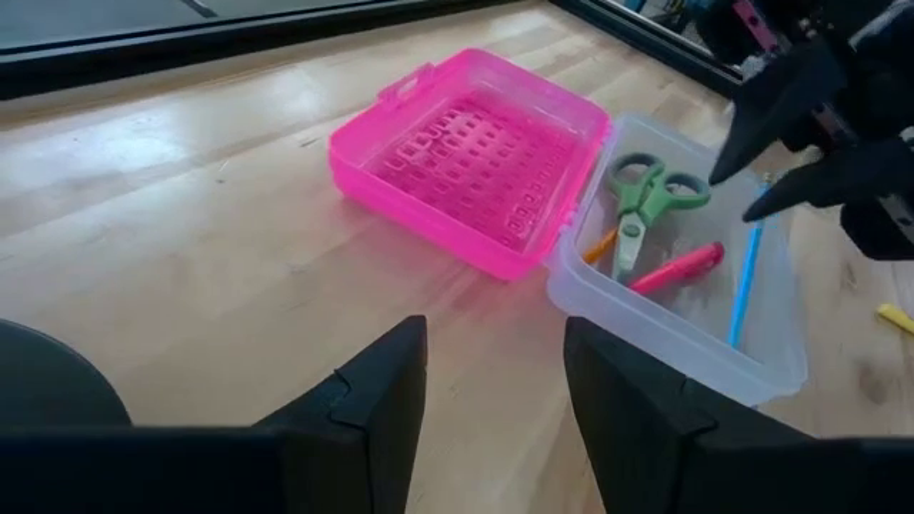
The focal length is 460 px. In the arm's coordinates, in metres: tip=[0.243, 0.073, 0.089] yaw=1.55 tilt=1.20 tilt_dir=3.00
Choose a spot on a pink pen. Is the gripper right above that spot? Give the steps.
Pink pen: at (674, 269)
Spot straight below the gripper: (414, 491)
Offset right in the picture ≈ 0.148 m
Offset up in the picture ≈ 0.141 m
Picture right, in the arm's axes = (cos(yaw), sin(yaw)) = (cos(1.55), sin(1.55)) = (0.021, 1.000)
Picture up, in the arm's axes = (-sin(yaw), cos(yaw)) = (-1.000, 0.021)
Move = offset right × picture right + offset up × picture up = 0.148 × (0.021, 1.000) + 0.141 × (-1.000, 0.021) = (-0.138, 0.151) m
Target = tip + move = (0.243, 0.073) + (-0.138, 0.151) = (0.105, 0.224) m
Distance to move = √((-0.138)² + 0.151²) = 0.205 m
Lined up (within 0.02 m)? 0.205 ≥ 0.02, so no
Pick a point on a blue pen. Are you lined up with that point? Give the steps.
Blue pen: at (743, 279)
Spot straight below the gripper: (414, 491)
Offset right in the picture ≈ 0.209 m
Offset up in the picture ≈ 0.154 m
Picture right, in the arm's axes = (cos(yaw), sin(yaw)) = (cos(1.55), sin(1.55)) = (0.021, 1.000)
Picture up, in the arm's axes = (-sin(yaw), cos(yaw)) = (-1.000, 0.021)
Move = offset right × picture right + offset up × picture up = 0.209 × (0.021, 1.000) + 0.154 × (-1.000, 0.021) = (-0.150, 0.212) m
Target = tip + move = (0.243, 0.073) + (-0.150, 0.212) = (0.093, 0.285) m
Distance to move = √((-0.150)² + 0.212²) = 0.260 m
Lined up (within 0.02 m)? 0.260 ≥ 0.02, so no
